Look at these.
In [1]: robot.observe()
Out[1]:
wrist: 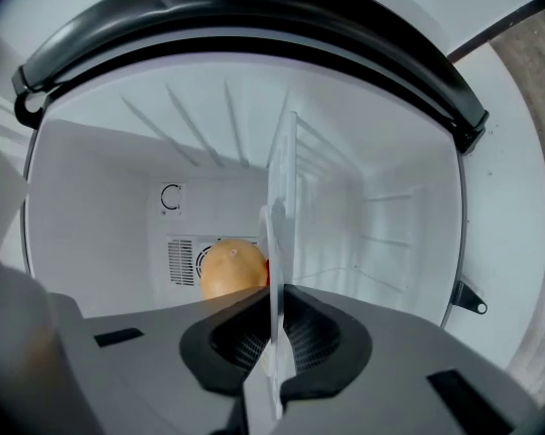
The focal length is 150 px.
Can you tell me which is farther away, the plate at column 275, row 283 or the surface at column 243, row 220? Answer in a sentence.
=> That would be the surface at column 243, row 220.
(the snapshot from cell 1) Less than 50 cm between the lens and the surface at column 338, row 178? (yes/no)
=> yes
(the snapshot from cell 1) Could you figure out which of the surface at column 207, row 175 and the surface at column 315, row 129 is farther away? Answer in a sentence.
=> The more distant is the surface at column 207, row 175.
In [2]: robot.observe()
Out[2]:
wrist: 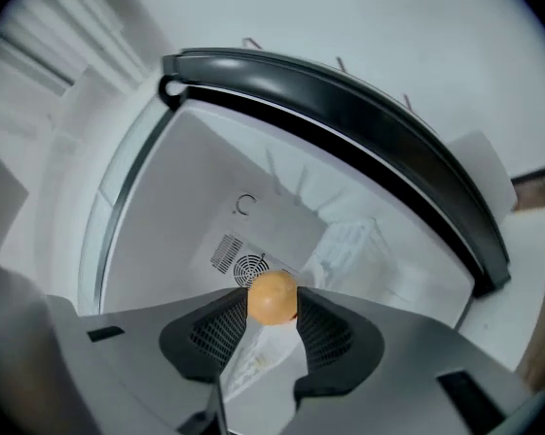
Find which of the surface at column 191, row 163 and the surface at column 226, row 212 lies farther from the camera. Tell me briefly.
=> Probably the surface at column 226, row 212.
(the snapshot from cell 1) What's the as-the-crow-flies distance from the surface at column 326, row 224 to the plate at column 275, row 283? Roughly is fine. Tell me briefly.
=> Around 20 cm.
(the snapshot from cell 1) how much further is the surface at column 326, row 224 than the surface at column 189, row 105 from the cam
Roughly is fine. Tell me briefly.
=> 18 cm, approximately.
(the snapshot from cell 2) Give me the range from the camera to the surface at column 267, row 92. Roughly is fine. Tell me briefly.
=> Somewhere near 8 cm.
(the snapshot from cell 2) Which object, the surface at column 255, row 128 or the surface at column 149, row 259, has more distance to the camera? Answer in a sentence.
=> The surface at column 149, row 259 sits farther back.
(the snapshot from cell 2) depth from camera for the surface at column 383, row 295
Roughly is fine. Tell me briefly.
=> 22 cm, roughly.
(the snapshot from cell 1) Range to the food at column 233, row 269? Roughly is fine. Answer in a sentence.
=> The food at column 233, row 269 sits about 11 cm away.
